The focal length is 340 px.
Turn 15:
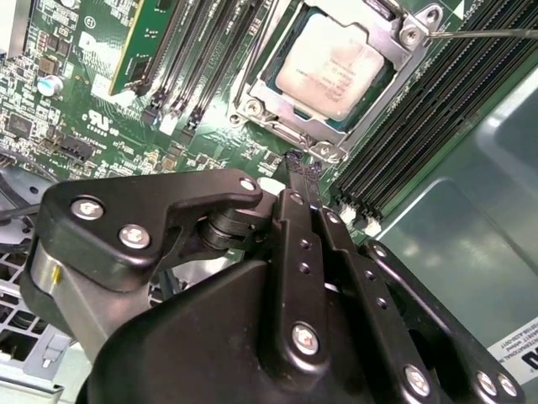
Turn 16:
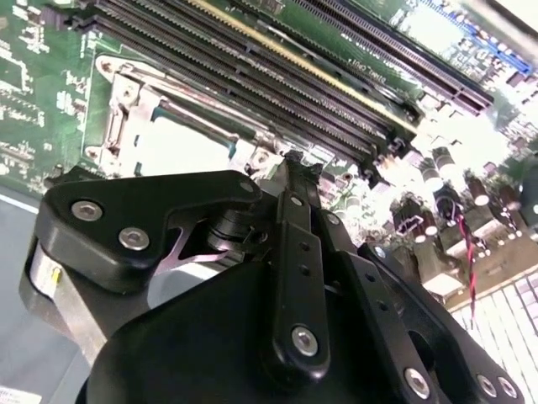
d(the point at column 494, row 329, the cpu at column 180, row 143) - 175 mm
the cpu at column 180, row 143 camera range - 163 mm
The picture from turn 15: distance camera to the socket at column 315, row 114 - 177 mm
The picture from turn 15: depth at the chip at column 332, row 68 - 163 mm
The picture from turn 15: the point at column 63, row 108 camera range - 181 mm
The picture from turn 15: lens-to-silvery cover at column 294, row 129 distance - 183 mm
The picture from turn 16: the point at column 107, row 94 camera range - 159 mm
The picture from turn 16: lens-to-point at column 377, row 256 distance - 114 mm
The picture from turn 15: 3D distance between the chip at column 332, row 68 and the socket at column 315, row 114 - 25 mm
